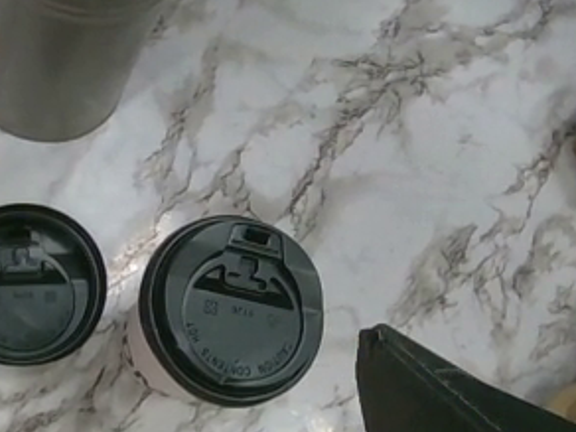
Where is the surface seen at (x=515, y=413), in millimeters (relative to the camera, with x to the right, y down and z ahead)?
(29, 25, 103)

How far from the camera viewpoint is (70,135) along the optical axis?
0.462 meters

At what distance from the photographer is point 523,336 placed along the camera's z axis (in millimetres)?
567

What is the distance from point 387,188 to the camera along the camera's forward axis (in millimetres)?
559

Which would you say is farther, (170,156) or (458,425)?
(170,156)

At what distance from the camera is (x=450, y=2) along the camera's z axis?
2.106 ft

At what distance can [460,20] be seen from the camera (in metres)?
0.640

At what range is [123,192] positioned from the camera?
47.3 cm

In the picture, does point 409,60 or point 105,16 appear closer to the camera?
point 105,16

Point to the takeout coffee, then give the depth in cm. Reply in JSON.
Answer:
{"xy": [227, 312], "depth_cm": 34.8}

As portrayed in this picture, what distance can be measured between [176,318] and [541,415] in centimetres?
24.7

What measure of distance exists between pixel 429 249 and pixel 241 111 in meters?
0.162

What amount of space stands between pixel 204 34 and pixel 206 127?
0.070 meters

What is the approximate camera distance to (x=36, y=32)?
1.168 feet

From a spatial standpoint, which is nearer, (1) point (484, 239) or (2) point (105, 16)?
(2) point (105, 16)

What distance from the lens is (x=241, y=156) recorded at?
0.517 meters

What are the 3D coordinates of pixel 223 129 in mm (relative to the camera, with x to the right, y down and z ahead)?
(-44, -58, 518)

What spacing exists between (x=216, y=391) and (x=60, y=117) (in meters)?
0.194

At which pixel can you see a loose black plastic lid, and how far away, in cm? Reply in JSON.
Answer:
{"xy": [22, 283], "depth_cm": 42.3}
